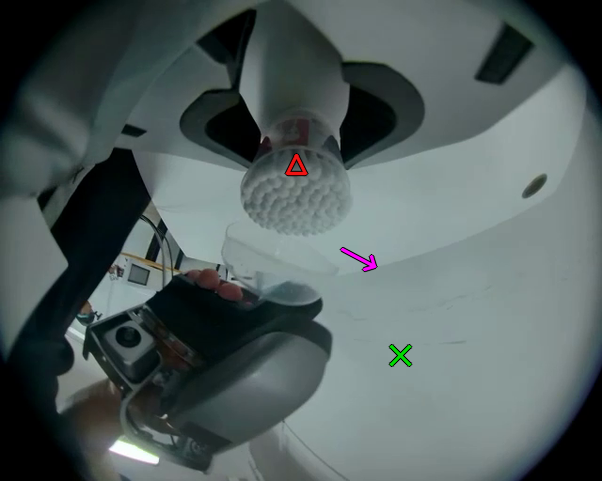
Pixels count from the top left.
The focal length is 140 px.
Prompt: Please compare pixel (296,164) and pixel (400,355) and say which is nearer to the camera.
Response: Pixel (296,164)

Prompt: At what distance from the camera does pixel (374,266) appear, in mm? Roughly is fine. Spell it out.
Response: Four hundred fifty millimetres

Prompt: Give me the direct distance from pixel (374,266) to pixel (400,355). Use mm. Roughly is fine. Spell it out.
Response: Four hundred twenty millimetres

